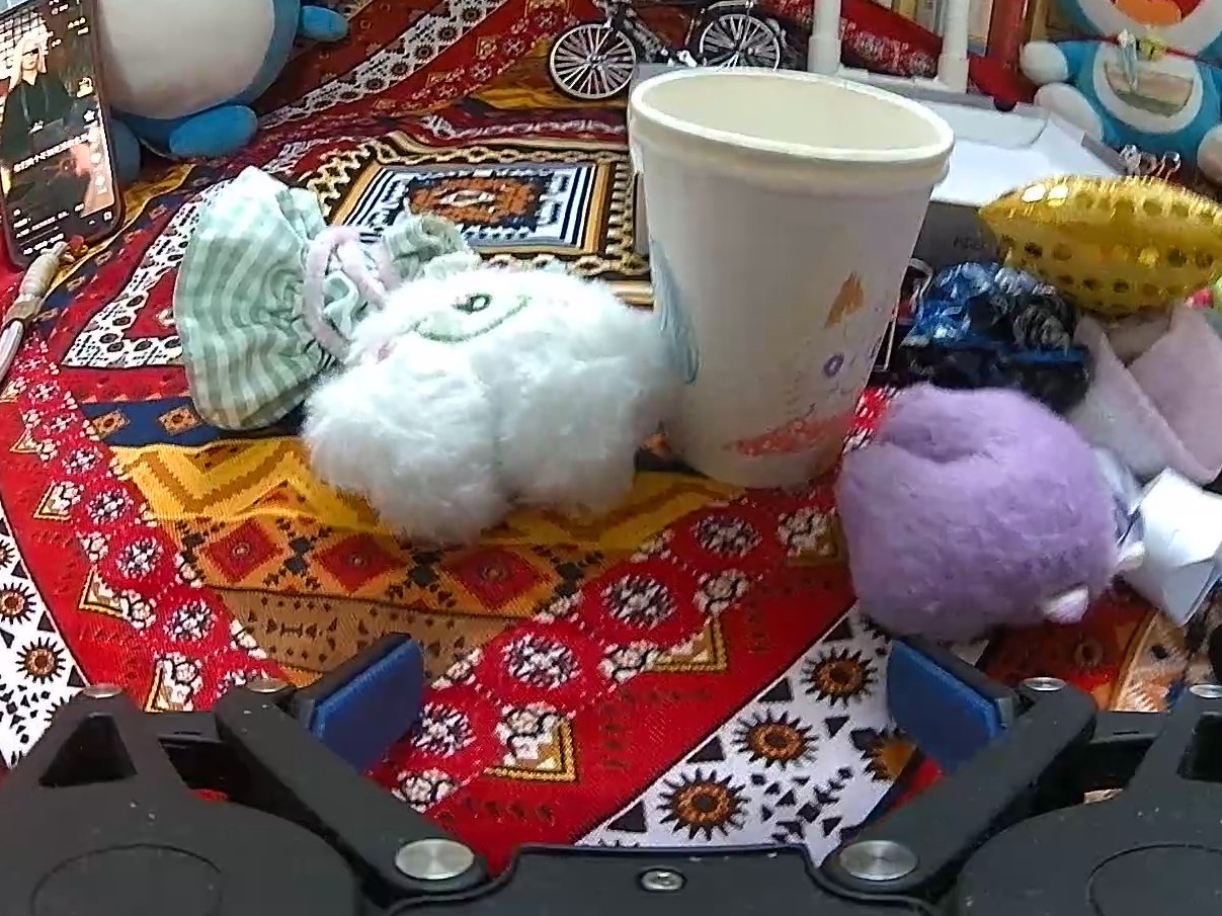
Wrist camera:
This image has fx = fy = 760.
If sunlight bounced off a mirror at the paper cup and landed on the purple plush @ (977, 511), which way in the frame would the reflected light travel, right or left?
Right.

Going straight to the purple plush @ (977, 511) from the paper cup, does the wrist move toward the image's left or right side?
Right.

